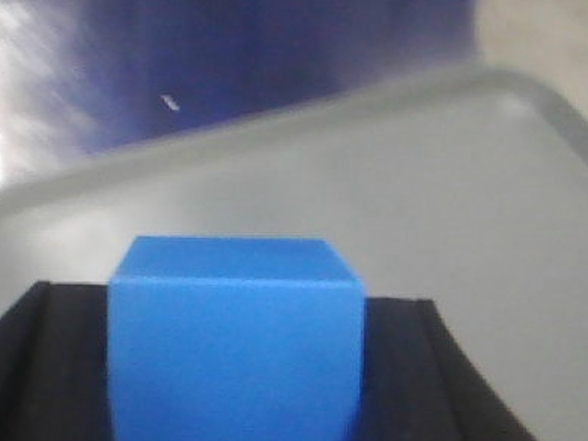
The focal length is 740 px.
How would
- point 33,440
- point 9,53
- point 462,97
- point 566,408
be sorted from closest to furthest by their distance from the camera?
point 33,440, point 566,408, point 9,53, point 462,97

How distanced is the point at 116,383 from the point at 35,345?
0.56 inches

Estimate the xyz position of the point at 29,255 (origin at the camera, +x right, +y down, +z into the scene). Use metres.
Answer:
(-0.113, 0.015, 0.310)

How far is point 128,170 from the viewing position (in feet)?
1.124

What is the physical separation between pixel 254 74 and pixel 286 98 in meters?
0.024

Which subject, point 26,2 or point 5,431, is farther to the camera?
point 26,2

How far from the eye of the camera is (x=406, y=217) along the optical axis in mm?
376

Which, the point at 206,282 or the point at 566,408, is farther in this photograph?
the point at 566,408

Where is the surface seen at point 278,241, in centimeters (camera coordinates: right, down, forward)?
(-0.3, 0.3, 12.3)

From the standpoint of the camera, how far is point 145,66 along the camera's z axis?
39.3 cm

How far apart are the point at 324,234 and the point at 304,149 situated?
0.168 ft

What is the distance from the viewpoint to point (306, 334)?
98mm

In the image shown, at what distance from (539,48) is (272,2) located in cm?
16.9

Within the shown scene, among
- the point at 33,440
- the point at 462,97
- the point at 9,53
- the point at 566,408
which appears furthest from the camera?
the point at 462,97

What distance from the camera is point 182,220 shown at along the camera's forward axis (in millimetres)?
341

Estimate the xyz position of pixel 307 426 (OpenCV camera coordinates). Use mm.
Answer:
(2, 28, 102)

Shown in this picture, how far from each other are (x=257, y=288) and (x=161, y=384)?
0.018 m

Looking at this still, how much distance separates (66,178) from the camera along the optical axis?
329 millimetres

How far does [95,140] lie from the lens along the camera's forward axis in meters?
0.357

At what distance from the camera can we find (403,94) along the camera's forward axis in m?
0.423

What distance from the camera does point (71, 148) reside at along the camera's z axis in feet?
1.151

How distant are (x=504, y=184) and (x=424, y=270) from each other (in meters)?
0.078

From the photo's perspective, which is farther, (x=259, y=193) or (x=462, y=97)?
(x=462, y=97)
